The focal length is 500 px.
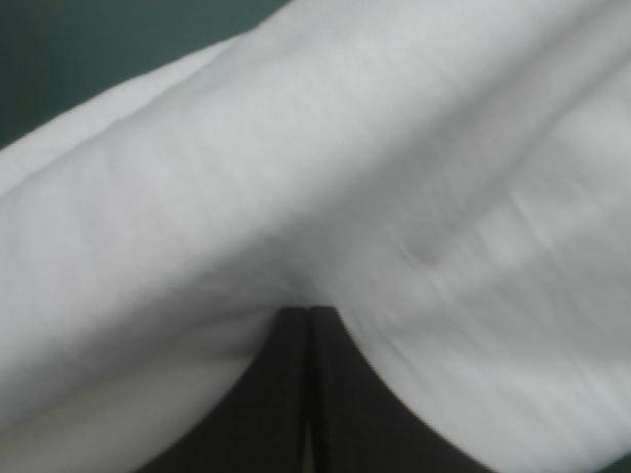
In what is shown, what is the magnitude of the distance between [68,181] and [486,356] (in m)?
0.103

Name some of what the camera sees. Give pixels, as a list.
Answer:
- T-shirt (394, 175)

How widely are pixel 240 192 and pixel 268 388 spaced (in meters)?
0.038

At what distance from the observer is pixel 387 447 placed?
6.7cm

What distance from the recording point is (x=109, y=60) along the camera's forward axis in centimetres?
12.2

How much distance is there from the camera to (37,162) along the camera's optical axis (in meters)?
0.118

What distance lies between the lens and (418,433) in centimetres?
7.1

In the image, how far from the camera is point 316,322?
107mm

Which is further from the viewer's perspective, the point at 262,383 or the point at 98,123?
the point at 98,123

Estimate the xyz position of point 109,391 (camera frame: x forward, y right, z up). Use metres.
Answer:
(0.115, -0.046, -0.035)

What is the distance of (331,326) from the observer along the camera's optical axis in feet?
0.345

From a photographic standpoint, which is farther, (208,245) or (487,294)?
(487,294)

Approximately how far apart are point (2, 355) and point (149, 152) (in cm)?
4.7

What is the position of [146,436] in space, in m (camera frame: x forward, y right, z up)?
(0.120, -0.039, -0.046)

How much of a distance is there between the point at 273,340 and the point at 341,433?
0.031 meters

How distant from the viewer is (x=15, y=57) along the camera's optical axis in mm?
120

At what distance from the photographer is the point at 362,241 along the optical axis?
0.119m
